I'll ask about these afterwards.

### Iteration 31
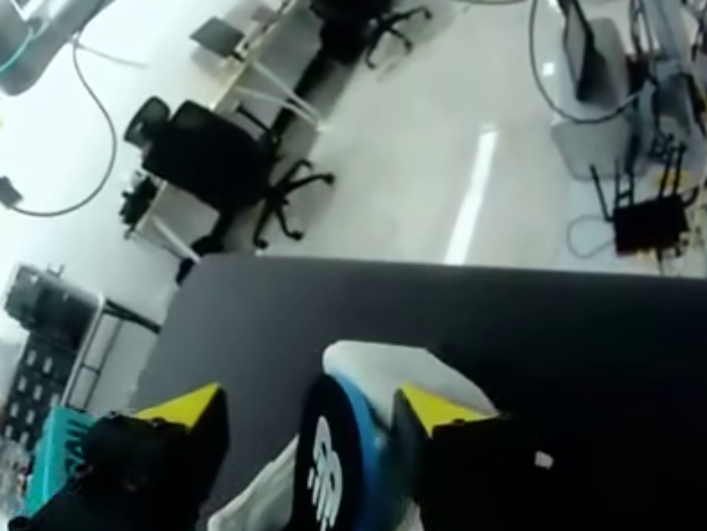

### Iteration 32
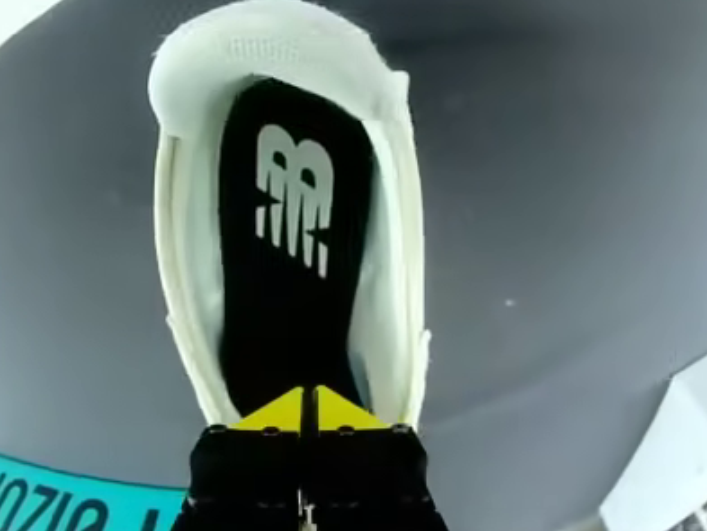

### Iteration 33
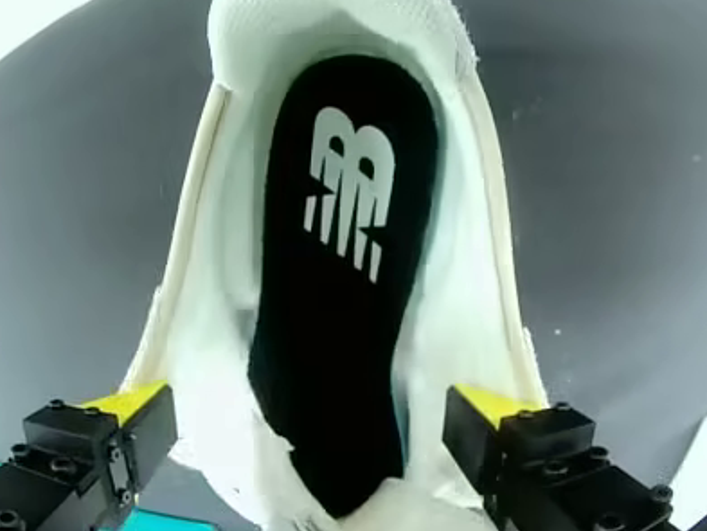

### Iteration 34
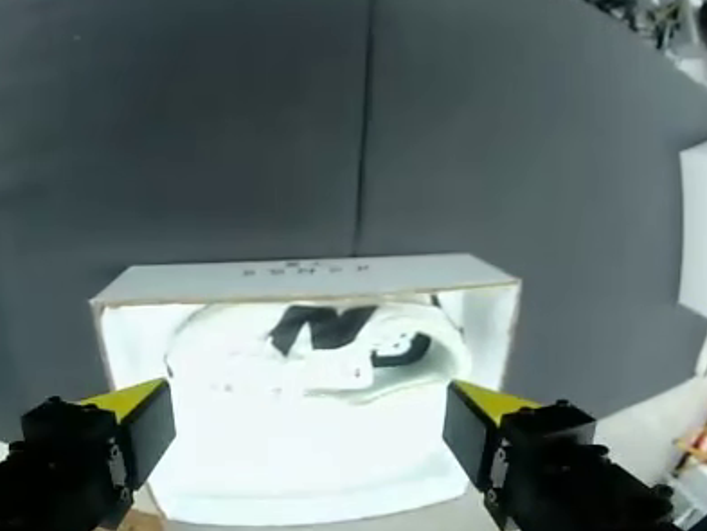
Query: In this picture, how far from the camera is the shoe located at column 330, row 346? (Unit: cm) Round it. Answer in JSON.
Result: {"value_cm": 32}
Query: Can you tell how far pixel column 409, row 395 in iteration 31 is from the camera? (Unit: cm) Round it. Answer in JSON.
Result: {"value_cm": 10}
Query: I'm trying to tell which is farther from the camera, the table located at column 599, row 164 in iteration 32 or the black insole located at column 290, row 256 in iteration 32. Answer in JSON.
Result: {"value": "table"}
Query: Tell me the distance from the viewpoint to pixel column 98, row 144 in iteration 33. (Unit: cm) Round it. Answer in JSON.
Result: {"value_cm": 16}
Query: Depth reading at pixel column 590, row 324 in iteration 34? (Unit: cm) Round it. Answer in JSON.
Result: {"value_cm": 51}
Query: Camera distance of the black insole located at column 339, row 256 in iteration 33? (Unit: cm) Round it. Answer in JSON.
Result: {"value_cm": 14}
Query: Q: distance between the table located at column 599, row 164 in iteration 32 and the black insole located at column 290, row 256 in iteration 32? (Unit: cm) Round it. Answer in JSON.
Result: {"value_cm": 18}
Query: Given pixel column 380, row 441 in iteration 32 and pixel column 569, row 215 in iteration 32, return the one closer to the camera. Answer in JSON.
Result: {"value": "pixel column 380, row 441 in iteration 32"}
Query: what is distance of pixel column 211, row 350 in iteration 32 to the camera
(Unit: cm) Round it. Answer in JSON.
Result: {"value_cm": 12}
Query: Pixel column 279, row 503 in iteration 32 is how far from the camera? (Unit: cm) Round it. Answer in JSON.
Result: {"value_cm": 6}
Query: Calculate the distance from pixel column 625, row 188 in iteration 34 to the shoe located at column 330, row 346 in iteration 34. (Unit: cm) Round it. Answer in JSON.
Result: {"value_cm": 49}
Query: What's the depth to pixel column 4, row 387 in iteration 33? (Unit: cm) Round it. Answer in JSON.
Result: {"value_cm": 22}
